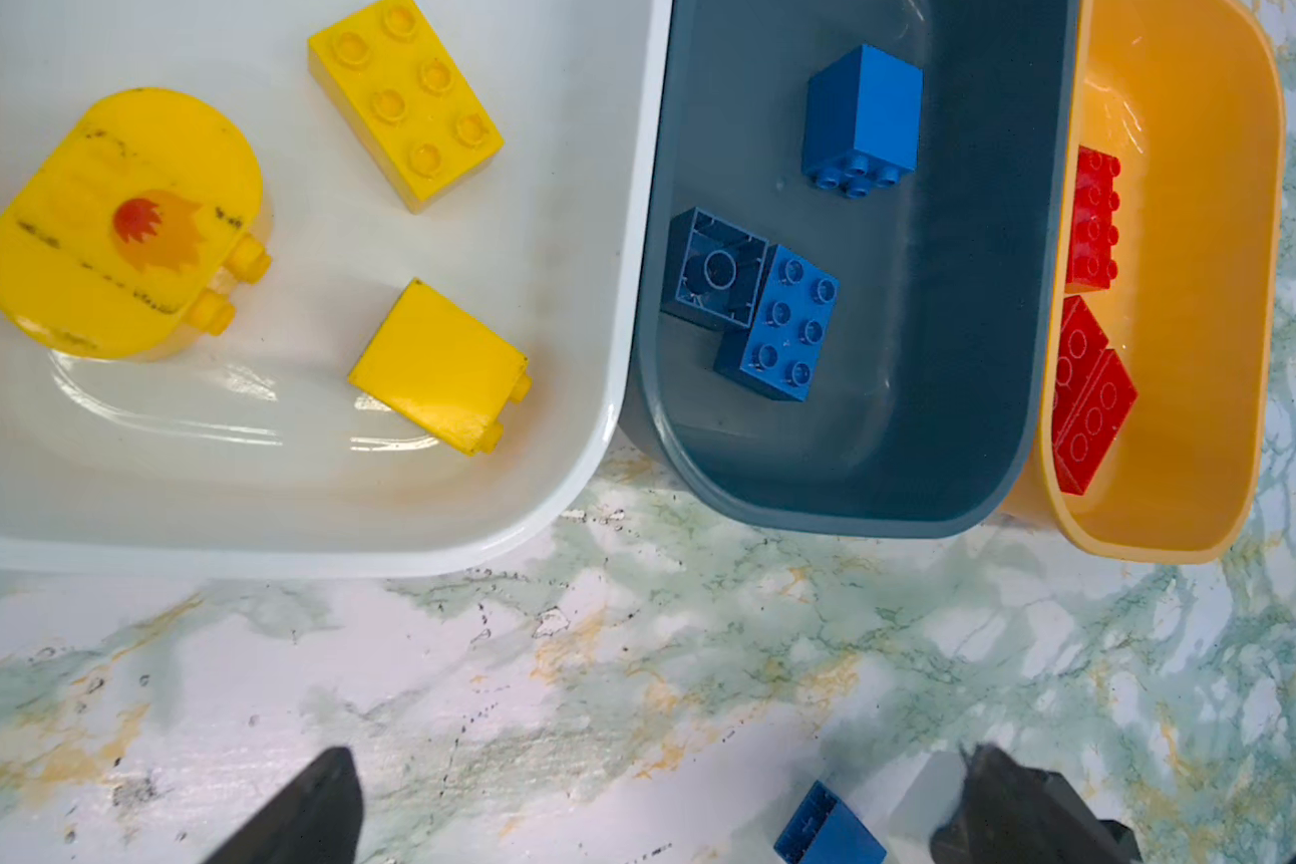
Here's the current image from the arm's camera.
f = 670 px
depth from camera, the six-stud yellow brick @ (x=401, y=96) vs the orange tub @ (x=1194, y=254): closer
Pushing the orange tub @ (x=1194, y=254) to the yellow near-cube @ (x=438, y=369) moves it, in depth from the camera, closer
Horizontal move in the image needed to bring the slate tub @ (x=995, y=148) to the yellow near-cube @ (x=438, y=369): left.
